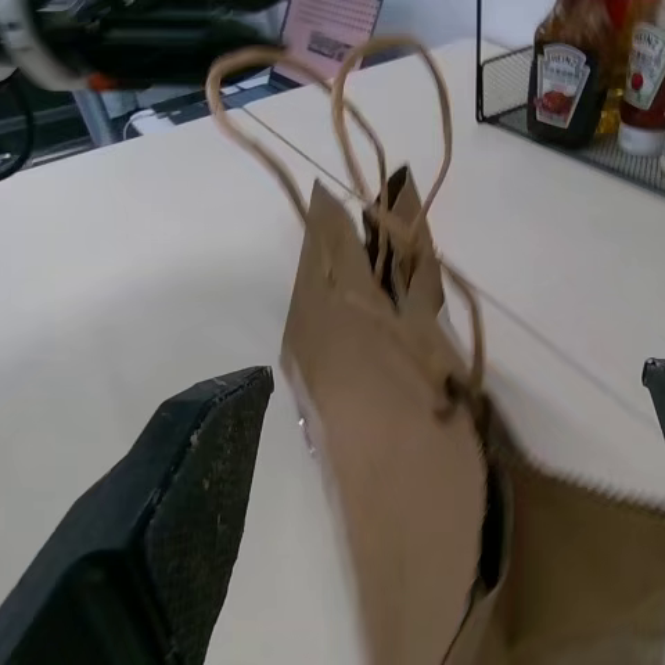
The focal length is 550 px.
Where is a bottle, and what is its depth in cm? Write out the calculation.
Pixel: (574, 40)
Edges: (530, 66), (609, 77)
Apparent size = √((609 − 530)² + (77 − 66)²) = 80 px
Real size ≈ 7.4 cm
Distance = focal length × real size ÷ apparent size = 550 × 7.4 ÷ 80 = 50.9 cm
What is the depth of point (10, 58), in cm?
27.5
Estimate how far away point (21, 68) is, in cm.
27.7
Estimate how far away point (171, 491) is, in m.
0.06
